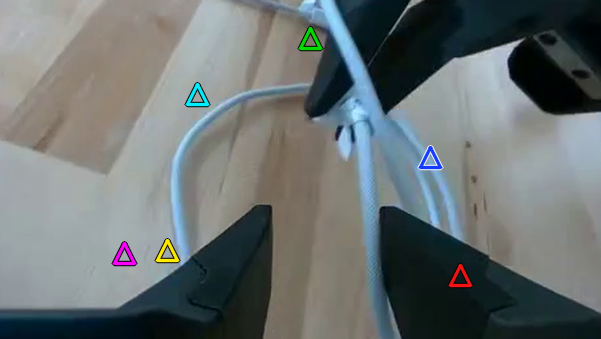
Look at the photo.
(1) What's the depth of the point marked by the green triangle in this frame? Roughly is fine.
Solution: 10 inches.
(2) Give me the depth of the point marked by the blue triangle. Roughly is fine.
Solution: 10 inches.
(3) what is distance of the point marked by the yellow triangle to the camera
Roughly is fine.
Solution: 6 inches.
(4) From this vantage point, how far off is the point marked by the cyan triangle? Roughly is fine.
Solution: 8 inches.
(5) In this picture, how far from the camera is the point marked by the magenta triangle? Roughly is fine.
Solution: 6 inches.
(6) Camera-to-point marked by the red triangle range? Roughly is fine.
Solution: 3 inches.
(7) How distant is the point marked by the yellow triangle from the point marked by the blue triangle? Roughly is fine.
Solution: 6 inches.
